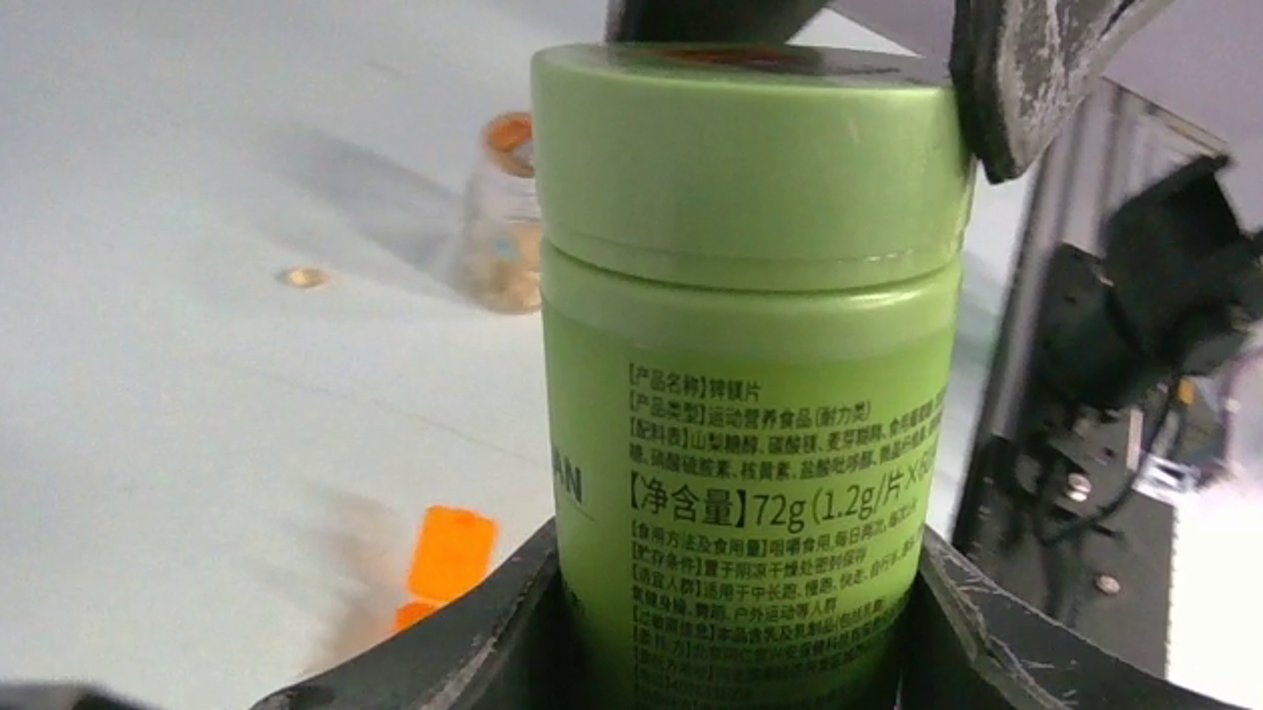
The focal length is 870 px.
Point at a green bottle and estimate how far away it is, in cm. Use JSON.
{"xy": [758, 169], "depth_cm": 7.9}
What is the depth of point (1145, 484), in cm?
50.2
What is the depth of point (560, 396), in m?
0.102
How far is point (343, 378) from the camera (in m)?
0.394
